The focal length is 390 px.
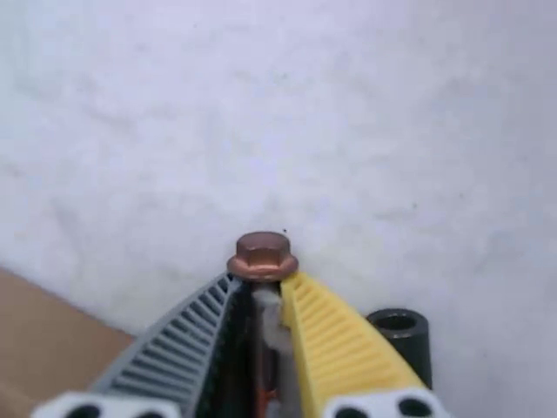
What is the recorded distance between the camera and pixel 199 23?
0.121 m

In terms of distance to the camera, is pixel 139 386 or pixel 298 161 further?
pixel 298 161

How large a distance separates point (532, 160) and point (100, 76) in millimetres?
135

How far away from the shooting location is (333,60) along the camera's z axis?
0.383 ft

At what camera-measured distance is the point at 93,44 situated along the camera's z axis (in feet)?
0.424

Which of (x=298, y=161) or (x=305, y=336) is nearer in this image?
(x=305, y=336)

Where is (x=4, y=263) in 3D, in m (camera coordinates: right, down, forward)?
(-0.103, 0.021, 0.148)

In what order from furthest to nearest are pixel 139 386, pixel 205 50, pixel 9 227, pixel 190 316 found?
pixel 9 227 > pixel 205 50 > pixel 190 316 > pixel 139 386

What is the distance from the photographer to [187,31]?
12.2cm

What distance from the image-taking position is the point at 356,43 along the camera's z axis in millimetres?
115

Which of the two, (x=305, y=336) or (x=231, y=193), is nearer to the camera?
(x=305, y=336)

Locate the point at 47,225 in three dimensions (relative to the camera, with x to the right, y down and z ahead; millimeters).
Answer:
(-83, 6, 142)

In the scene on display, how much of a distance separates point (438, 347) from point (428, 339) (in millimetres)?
16

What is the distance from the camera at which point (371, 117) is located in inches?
4.62

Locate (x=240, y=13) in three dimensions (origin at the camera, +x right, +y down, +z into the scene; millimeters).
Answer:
(-11, -59, 119)

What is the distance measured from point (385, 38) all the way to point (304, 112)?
0.102 feet

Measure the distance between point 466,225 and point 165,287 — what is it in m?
0.100

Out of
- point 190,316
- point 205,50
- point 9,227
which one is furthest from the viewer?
point 9,227

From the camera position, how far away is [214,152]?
0.126m

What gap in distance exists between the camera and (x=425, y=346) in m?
0.110

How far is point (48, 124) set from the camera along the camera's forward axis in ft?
0.448

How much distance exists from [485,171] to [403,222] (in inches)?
1.06

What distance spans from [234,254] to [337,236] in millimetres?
34
